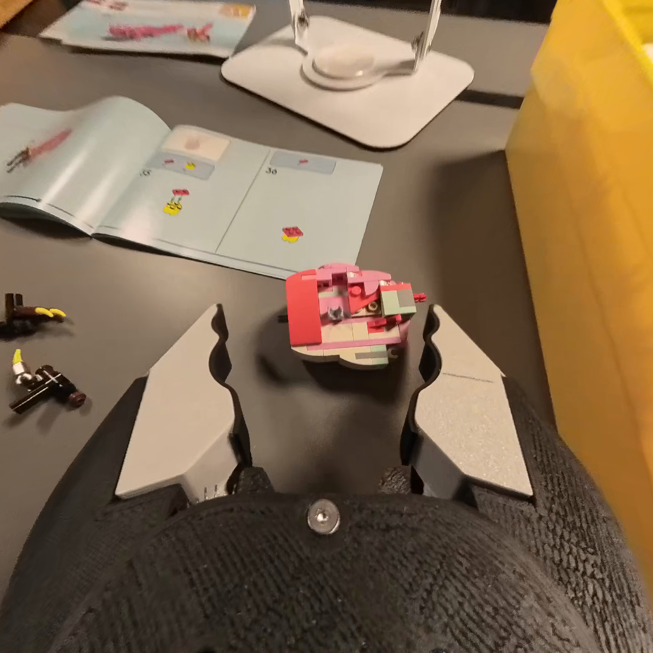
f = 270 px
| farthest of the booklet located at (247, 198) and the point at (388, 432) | The booklet located at (247, 198). |
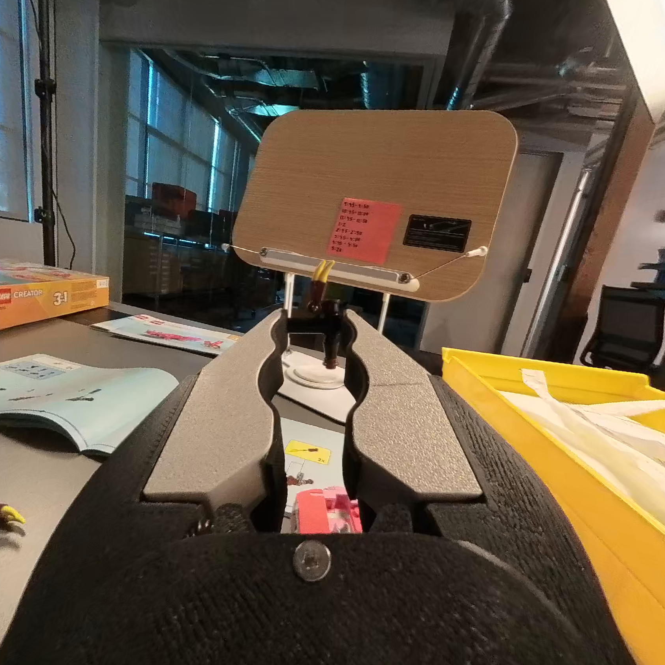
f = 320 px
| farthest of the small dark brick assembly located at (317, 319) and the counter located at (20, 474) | The counter. |
